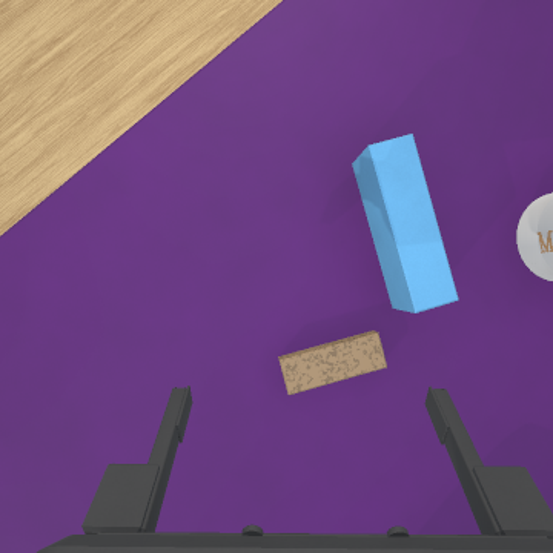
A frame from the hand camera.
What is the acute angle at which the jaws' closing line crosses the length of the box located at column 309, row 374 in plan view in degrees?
15
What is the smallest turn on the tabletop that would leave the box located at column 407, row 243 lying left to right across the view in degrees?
74
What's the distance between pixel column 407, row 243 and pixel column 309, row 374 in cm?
7.6
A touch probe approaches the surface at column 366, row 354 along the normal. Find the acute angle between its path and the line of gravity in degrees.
0
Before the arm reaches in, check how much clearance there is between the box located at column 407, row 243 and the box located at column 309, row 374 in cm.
1.5
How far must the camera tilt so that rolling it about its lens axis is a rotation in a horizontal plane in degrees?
4
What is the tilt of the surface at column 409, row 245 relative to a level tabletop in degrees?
0
